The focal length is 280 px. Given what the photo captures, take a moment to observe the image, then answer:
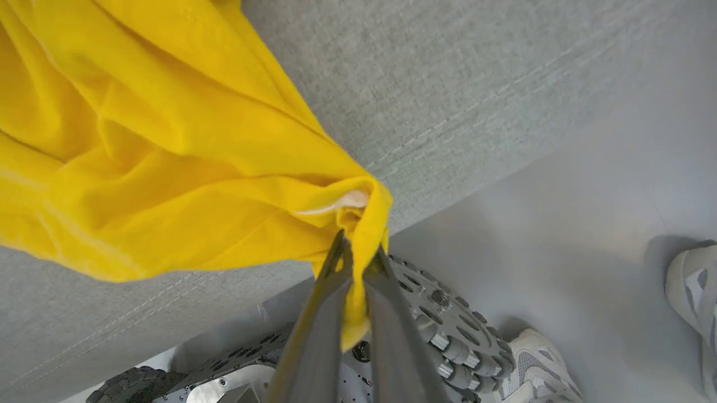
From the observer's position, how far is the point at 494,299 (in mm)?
400

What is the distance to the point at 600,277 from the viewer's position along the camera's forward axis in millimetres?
369

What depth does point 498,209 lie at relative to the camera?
39.1cm

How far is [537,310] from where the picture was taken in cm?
38.8

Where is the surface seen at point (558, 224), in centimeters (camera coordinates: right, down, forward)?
(27.3, 0.5, 37.4)

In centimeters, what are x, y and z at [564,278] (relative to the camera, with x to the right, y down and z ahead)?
(28.6, 8.1, 37.7)

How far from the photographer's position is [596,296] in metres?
0.375

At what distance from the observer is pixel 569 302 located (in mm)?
379

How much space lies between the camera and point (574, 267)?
0.373m

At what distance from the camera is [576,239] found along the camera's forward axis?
370 millimetres
